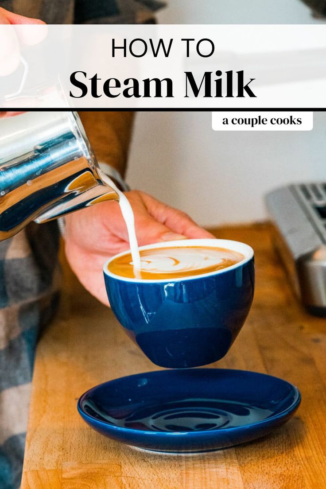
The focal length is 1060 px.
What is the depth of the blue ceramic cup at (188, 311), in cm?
75.4
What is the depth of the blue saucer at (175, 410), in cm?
77.5
